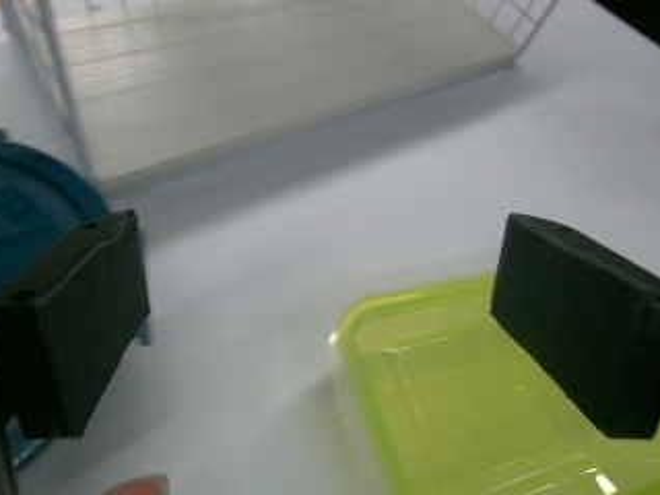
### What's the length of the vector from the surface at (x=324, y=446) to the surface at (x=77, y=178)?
~16.1 centimeters

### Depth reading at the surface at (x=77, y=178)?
The camera is 17.3 centimeters from the surface at (x=77, y=178).

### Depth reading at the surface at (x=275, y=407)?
21.2 centimeters, roughly.

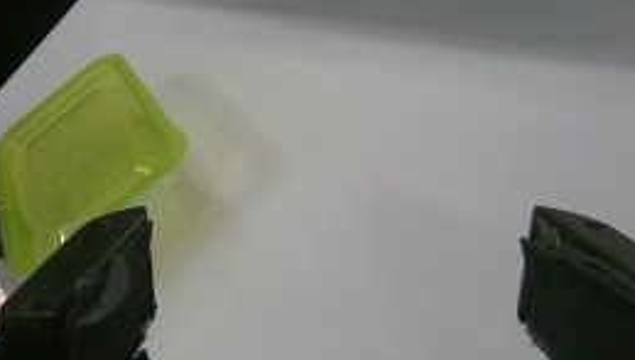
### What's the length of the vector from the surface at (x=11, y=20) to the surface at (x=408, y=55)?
~113.8 centimeters

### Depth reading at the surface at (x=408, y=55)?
The camera is 29.2 centimeters from the surface at (x=408, y=55).

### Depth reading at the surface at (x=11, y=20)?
113.5 centimeters, roughly.

